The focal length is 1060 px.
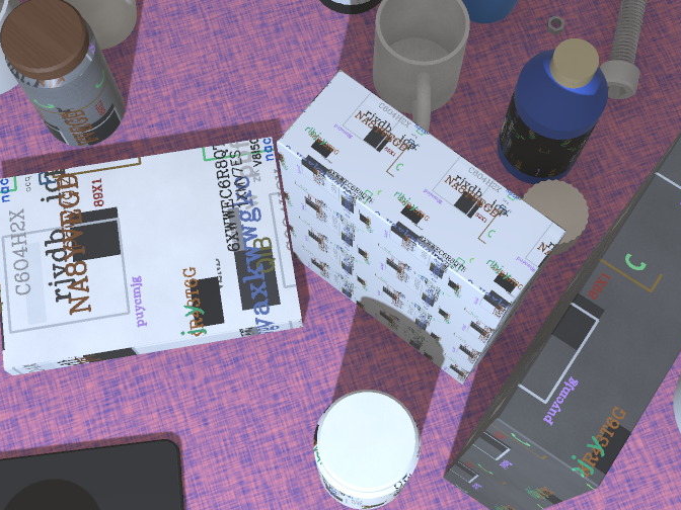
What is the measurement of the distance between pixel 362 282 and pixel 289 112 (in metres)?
0.182

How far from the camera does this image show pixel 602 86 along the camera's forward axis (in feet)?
2.362

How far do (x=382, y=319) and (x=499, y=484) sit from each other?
7.05 inches

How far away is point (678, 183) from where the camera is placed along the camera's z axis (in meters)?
0.521

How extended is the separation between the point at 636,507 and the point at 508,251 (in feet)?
0.906

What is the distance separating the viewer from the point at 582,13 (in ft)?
2.831

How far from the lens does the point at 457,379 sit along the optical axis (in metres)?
0.768

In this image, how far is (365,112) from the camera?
1.961 ft

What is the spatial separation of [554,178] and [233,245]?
25.1 centimetres

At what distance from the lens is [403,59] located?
2.489 ft

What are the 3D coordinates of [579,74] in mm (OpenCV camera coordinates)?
(155, -118, 684)

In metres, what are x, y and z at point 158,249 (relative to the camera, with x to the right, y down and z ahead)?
(-0.134, -0.004, 0.781)

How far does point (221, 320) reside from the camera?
2.508 feet

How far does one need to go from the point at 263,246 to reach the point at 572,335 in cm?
33.1

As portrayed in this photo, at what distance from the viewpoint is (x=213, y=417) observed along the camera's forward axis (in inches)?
30.10

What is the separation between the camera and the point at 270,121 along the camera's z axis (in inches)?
32.85

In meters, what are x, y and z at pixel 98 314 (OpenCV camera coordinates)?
(-0.174, 0.043, 0.766)
